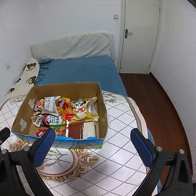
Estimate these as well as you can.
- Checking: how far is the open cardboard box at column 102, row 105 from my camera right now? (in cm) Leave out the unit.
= 36.9
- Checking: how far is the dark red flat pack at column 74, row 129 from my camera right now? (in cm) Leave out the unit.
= 34.0
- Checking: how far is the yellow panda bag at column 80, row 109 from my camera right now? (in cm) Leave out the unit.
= 36.1
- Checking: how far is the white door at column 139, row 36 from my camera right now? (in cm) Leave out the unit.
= 142.3
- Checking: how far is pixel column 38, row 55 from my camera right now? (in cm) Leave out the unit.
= 141.4
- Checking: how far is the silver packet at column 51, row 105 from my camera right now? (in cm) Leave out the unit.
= 36.7
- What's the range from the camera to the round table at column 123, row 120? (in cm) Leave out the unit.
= 41.7
